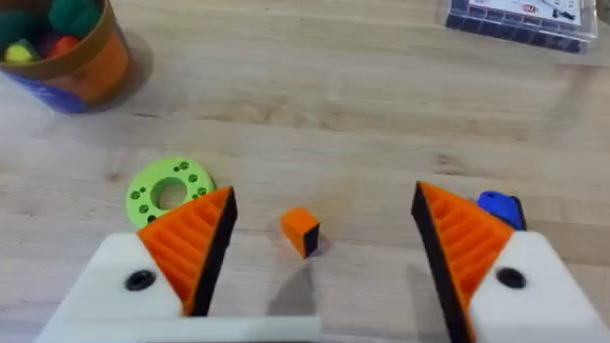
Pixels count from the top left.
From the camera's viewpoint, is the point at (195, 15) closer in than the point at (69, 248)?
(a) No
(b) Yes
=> (a)
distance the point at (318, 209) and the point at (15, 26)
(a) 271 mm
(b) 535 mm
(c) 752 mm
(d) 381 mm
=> (d)
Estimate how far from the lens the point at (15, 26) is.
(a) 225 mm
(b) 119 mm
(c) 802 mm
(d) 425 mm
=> (d)
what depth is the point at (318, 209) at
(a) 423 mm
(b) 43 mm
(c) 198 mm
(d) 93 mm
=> (a)
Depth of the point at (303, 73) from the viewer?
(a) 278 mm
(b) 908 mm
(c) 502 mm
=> (c)
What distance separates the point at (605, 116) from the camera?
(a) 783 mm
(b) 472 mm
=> (b)
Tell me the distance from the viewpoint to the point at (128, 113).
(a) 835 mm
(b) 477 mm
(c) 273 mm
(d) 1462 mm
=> (b)
